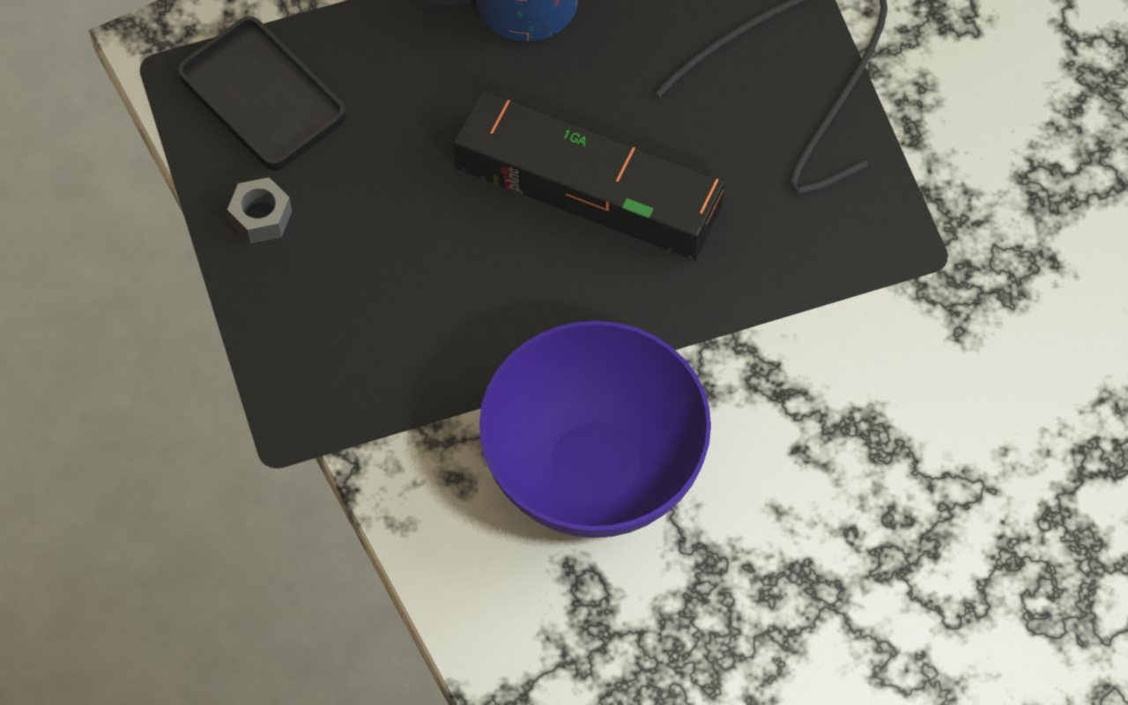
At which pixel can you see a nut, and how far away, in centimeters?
(254,196), 205.4 centimeters

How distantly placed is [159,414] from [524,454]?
1071 millimetres

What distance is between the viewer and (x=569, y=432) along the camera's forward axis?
197.4 centimetres

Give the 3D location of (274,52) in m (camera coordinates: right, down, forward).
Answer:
(-0.212, -0.220, 2.117)

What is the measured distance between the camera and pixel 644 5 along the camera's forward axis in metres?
2.135

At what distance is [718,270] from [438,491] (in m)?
0.258

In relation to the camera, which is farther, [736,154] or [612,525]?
[736,154]

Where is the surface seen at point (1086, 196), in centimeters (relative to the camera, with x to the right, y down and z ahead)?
(37.2, -11.2, 205.8)

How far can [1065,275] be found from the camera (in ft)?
6.659

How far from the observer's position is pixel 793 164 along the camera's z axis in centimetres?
207.2

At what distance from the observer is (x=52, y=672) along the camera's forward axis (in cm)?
283.1

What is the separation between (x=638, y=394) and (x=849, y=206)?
0.718 ft

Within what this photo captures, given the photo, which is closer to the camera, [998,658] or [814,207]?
[998,658]

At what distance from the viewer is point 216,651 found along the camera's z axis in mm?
2839

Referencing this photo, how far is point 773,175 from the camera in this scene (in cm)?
206.8

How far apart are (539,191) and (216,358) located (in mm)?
1005

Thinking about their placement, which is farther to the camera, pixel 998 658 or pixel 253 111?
pixel 253 111

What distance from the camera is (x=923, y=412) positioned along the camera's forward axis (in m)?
1.982
